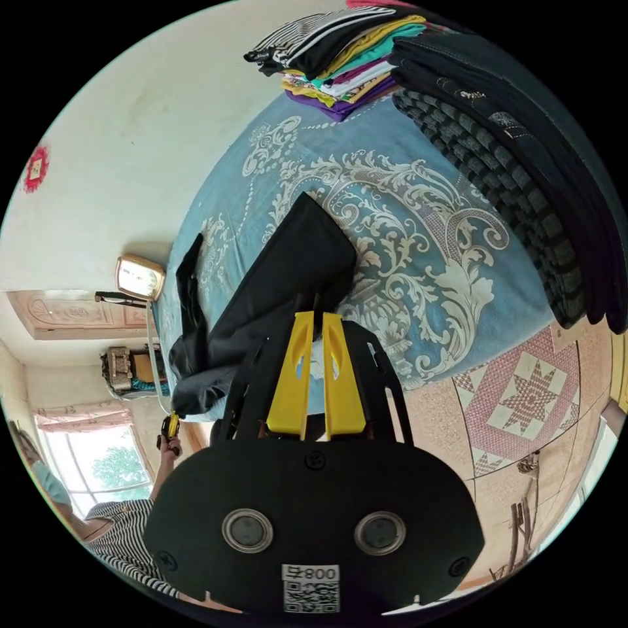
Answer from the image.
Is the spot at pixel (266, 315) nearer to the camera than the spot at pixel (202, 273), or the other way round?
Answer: the spot at pixel (266, 315)
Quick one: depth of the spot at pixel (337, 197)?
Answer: 23.6 cm
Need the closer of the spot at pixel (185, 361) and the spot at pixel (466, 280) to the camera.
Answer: the spot at pixel (466, 280)
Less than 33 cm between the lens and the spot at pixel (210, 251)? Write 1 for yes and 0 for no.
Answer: 0
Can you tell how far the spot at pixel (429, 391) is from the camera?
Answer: 58.3 cm
